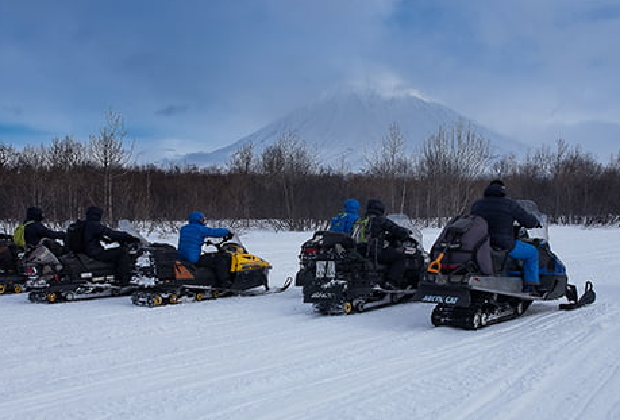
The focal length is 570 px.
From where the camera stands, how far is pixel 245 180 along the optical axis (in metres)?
32.1

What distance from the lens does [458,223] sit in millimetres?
7129

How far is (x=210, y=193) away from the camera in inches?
1246

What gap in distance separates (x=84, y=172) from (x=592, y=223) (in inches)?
1349

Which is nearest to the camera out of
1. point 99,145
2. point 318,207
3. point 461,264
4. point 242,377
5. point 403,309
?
point 242,377

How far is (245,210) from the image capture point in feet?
103

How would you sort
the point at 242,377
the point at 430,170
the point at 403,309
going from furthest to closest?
the point at 430,170, the point at 403,309, the point at 242,377

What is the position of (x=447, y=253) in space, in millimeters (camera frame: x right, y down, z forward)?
(1726, 542, 7005)

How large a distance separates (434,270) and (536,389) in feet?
9.28

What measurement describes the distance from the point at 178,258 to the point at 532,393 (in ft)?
21.6

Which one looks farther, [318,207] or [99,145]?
[318,207]

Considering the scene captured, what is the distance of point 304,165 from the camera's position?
32.7 metres

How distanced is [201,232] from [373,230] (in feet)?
9.65

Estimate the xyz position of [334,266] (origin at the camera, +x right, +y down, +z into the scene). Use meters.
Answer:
(0.35, 0.82, 8.07)

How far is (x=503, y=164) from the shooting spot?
47.9 metres

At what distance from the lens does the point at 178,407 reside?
156 inches

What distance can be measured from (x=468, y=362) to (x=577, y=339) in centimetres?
166

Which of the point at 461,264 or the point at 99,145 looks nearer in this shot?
the point at 461,264

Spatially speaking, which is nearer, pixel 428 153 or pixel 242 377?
pixel 242 377

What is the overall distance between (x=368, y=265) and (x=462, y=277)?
1.94 meters

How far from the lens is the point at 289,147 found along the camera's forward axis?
3293 centimetres

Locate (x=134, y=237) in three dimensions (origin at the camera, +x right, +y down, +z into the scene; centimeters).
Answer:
(-313, 49, 1022)

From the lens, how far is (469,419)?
361cm
